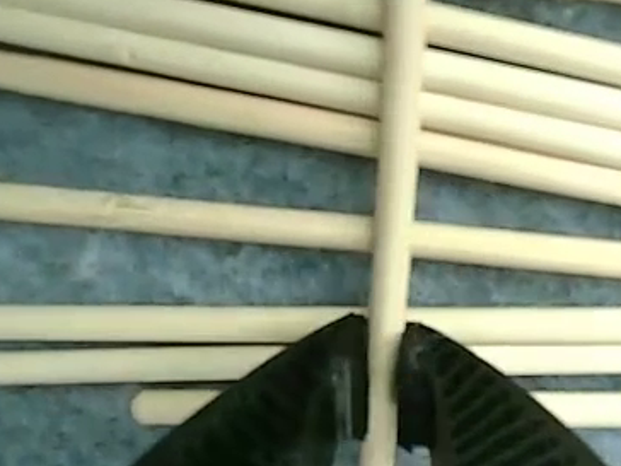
point <207, 444> depth estimate (cm) = 9.6
closest between point <427, 244> and point <82, 395> = point <427, 244>
lens-to-point <301, 197> distance (cm) = 12.0
point <89, 52> distance from lens (cm) = 11.4
point <574, 67> depth estimate (cm) = 10.3
estimated depth of point <237, 52> (cm) = 11.1
